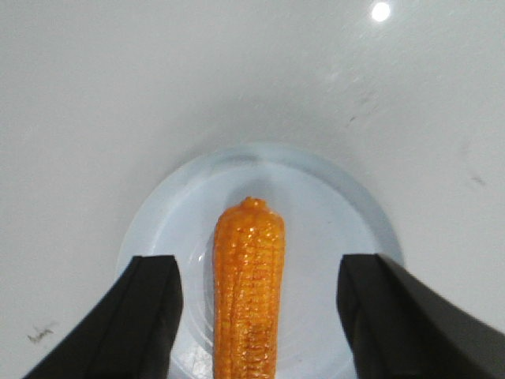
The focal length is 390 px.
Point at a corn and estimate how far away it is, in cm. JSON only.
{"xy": [249, 244], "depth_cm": 21.4}
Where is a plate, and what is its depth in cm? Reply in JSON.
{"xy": [334, 219], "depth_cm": 25.4}
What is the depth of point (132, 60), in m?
0.261
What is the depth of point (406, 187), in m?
0.253
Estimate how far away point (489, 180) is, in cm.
25.2
